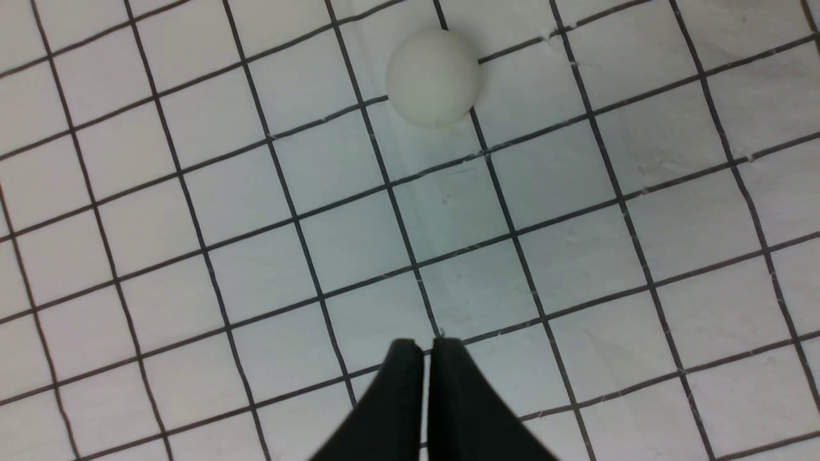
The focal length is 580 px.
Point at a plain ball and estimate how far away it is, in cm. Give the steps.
Position in the image: (434, 75)
Edges: (433, 29), (433, 127)
Apparent size = 127 − 29 = 98 px
Real size ≈ 4.1 cm
Distance = focal length × real size ÷ apparent size = 580 × 4.1 ÷ 98 = 24.3 cm
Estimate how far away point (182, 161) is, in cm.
28.0
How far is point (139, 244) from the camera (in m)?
0.283
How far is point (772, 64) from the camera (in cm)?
24.4
